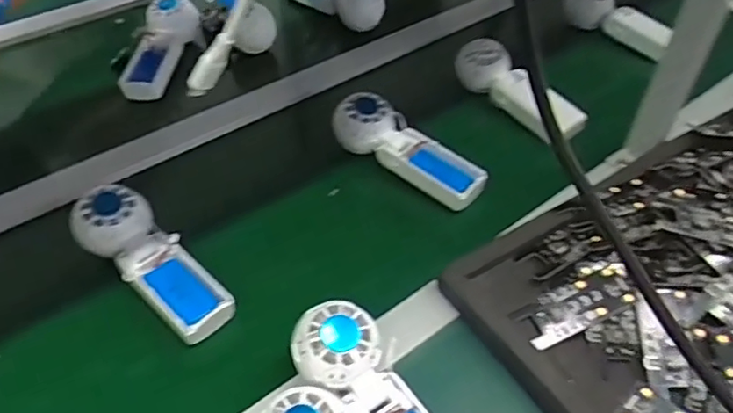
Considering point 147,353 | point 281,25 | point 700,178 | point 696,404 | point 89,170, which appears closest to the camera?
point 696,404

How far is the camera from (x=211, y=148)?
735 millimetres

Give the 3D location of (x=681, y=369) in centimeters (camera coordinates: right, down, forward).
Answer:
(23.9, 12.3, 45.3)

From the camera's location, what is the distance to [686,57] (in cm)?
57.9

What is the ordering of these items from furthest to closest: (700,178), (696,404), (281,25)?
(281,25), (700,178), (696,404)

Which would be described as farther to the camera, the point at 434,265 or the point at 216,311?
the point at 434,265

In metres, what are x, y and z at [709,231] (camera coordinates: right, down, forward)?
(0.285, 0.021, 0.497)

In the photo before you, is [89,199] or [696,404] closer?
[696,404]

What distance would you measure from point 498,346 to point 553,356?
0.04 metres

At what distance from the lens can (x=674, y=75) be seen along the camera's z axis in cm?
58.9

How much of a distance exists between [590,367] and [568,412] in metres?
0.05

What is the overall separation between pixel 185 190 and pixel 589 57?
583 mm

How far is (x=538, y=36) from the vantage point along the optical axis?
0.91m

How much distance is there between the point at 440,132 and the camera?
819mm

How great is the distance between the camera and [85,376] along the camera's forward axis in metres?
0.47

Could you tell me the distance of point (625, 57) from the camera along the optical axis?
798mm

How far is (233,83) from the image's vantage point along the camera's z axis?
809 mm

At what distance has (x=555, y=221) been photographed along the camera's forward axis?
21.87 inches

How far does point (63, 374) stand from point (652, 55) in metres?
0.72

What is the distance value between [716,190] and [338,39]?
0.57 metres

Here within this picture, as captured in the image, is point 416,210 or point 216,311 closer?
point 216,311

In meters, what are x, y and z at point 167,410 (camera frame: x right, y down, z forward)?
(-0.152, 0.156, 0.453)

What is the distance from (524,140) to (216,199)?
1.253 feet
